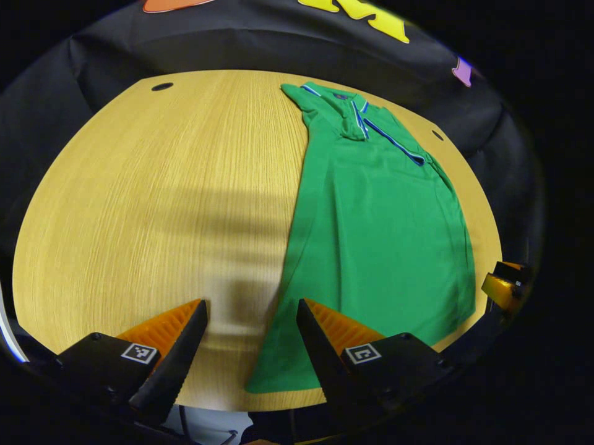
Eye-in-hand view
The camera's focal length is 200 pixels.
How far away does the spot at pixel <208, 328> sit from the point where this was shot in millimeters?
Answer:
122 mm.
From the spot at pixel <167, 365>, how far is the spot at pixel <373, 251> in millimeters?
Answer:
197 mm.
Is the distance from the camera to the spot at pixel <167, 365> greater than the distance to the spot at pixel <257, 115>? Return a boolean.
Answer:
False
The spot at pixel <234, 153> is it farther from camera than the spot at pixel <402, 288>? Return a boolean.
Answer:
True
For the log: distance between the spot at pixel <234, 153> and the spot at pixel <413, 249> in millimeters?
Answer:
249 mm.
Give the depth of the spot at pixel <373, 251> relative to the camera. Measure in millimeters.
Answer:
191 mm.
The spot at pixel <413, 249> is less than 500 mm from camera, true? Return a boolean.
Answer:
True
